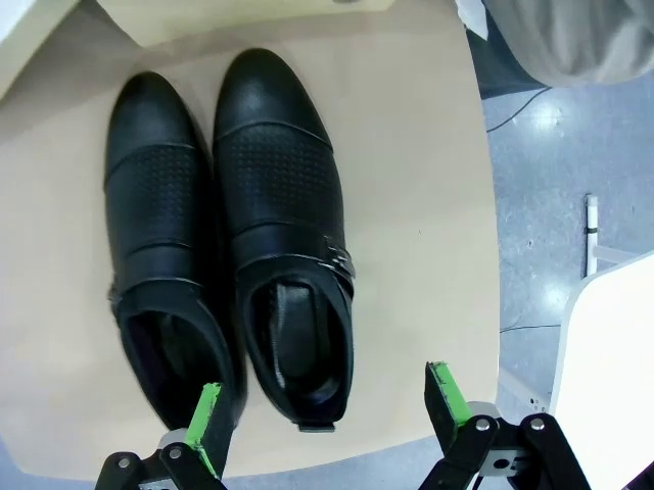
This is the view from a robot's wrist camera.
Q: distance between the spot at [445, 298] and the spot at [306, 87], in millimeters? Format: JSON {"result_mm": 199}
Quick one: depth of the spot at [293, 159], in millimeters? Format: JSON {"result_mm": 233}
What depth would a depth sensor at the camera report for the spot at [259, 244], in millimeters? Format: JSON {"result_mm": 220}
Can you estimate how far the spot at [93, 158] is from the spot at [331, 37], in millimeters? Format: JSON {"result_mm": 224}
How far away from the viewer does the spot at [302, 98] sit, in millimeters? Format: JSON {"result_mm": 247}
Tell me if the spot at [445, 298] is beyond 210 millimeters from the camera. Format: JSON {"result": true}
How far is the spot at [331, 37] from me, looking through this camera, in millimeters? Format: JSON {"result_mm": 251}
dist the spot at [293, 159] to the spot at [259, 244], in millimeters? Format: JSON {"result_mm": 60}
